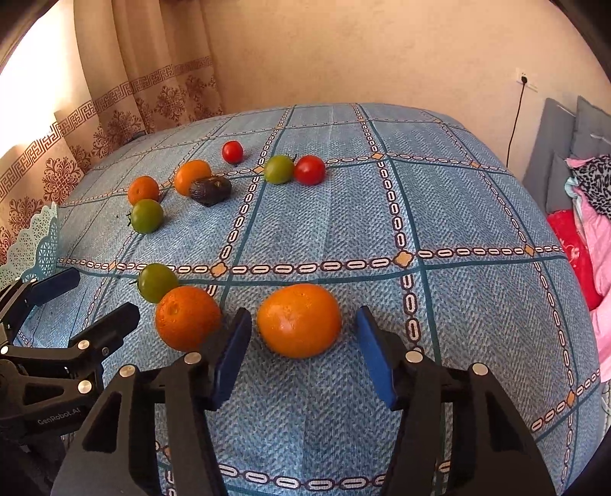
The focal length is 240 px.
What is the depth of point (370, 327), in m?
0.095
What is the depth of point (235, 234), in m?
0.179
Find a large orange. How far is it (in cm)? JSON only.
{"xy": [300, 321], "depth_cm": 9.9}
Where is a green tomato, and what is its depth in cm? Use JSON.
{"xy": [157, 281], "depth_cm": 13.0}
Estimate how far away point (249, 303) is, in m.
0.139
